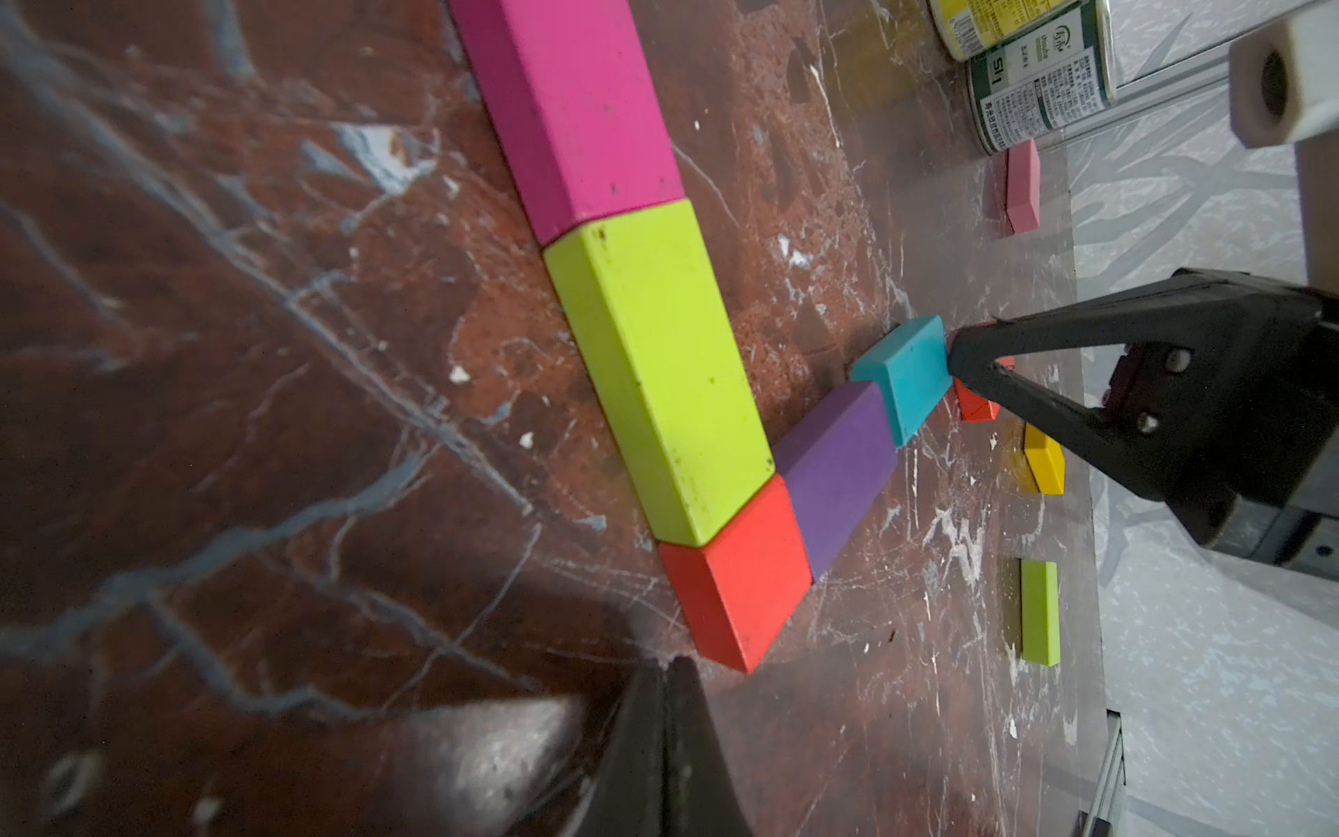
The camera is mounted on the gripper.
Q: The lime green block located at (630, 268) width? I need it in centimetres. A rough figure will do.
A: 3
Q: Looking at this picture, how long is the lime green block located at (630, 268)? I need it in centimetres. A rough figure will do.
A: 6
